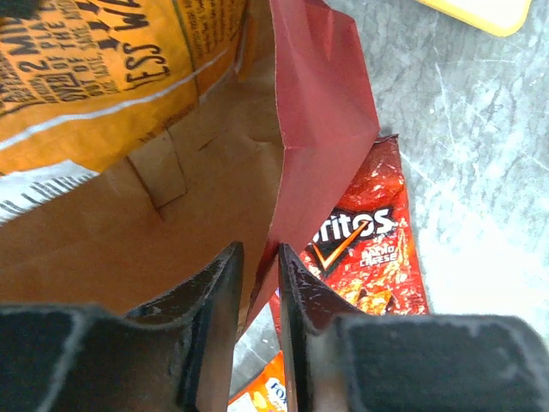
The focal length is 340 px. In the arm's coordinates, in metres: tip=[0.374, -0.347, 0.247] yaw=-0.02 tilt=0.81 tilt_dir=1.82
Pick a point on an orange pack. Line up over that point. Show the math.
Orange pack: at (263, 395)
Spot straight below the gripper: (332, 206)
Gap right in the picture ~ -0.069 m
Gap up in the picture ~ -0.209 m
Picture right, in the arm's axes = (cos(yaw), sin(yaw)) = (cos(-0.02), sin(-0.02)) = (1.000, -0.020)
Picture up, in the arm's axes = (-sin(yaw), cos(yaw)) = (0.020, 1.000)
Move = gap right * picture right + gap up * picture up = -0.069 * (1.000, -0.020) + (-0.209) * (0.020, 1.000) = (-0.073, -0.208) m
Goal = tip + move = (0.374, -0.347) + (-0.073, -0.208) = (0.301, -0.555) m
Distance to move = sqrt((-0.073)**2 + (-0.208)**2) = 0.220 m
Lined up to begin with (within 0.02 m)? 0.220 >= 0.02, so no
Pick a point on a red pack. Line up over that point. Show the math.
Red pack: at (361, 252)
Spot straight below the gripper: (332, 206)
Gap right in the picture ~ 0.031 m
Gap up in the picture ~ -0.047 m
Picture right, in the arm's axes = (cos(yaw), sin(yaw)) = (cos(-0.02), sin(-0.02)) = (1.000, -0.020)
Picture up, in the arm's axes = (-sin(yaw), cos(yaw)) = (0.020, 1.000)
Move = gap right * picture right + gap up * picture up = 0.031 * (1.000, -0.020) + (-0.047) * (0.020, 1.000) = (0.030, -0.048) m
Goal = tip + move = (0.374, -0.347) + (0.030, -0.048) = (0.404, -0.395) m
Distance to move = sqrt(0.030**2 + (-0.048)**2) = 0.057 m
Lined up to begin with (within 0.02 m)? 0.057 >= 0.02, so no
